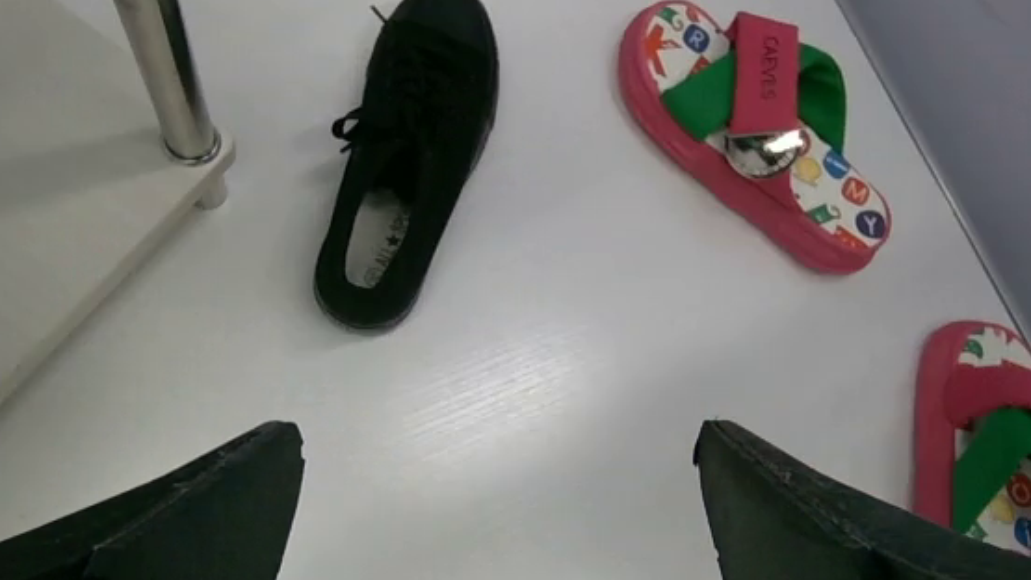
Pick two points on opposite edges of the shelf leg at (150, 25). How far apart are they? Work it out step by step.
Physical size: about 2.3 cm
Edges: (127, 33), (180, 17)
Apparent size = sqrt((180 - 127)^2 + (33 - 17)^2) = 55 px
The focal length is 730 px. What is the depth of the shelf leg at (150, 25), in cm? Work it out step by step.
Distance = focal length * physical size / apparent size = 730 * 2.3 / 55 = 30.5 cm
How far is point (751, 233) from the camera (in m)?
0.560
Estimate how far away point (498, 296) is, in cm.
49.3
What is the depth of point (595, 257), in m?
0.519
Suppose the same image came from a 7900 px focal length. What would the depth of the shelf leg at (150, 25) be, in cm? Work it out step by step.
Distance = focal length * physical size / apparent size = 7900 * 2.3 / 55 = 330.4 cm
